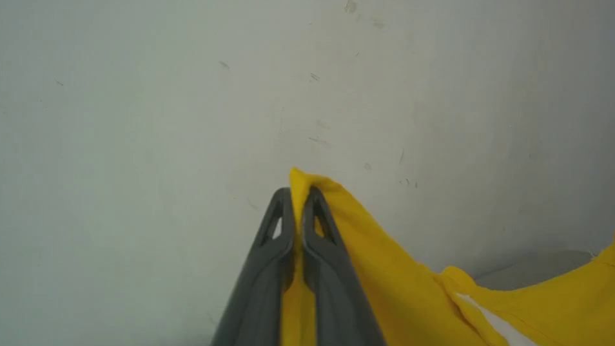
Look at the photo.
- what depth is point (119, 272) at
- Roughly 53.2 centimetres from the viewpoint.
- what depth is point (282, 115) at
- Roughly 45.2 centimetres from the viewpoint.
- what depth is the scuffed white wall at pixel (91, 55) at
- Roughly 36.6 centimetres from the viewpoint.
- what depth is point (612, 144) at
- Roughly 59.4 centimetres from the viewpoint.
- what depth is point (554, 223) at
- Roughly 67.3 centimetres from the viewpoint.
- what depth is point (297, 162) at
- Roughly 49.0 centimetres from the viewpoint.
